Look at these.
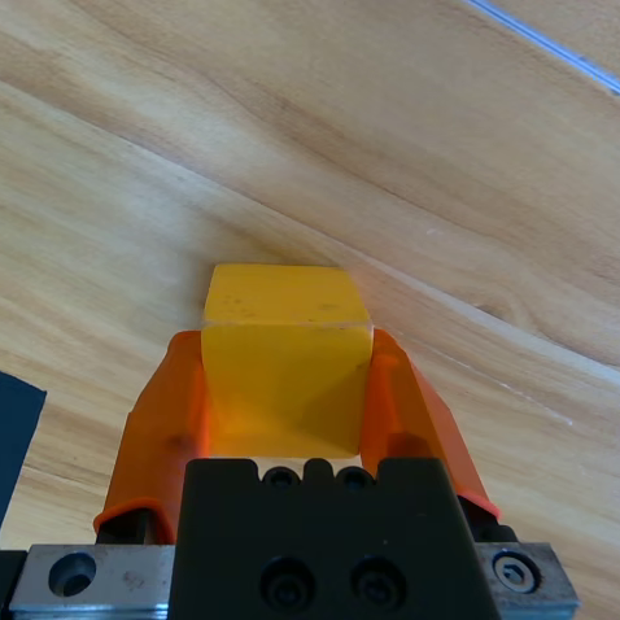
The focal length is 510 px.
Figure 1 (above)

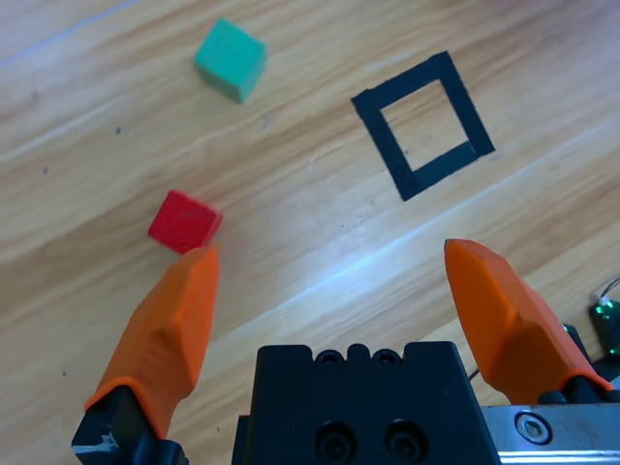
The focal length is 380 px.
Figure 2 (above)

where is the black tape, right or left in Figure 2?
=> right
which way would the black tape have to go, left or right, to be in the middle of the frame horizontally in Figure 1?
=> right
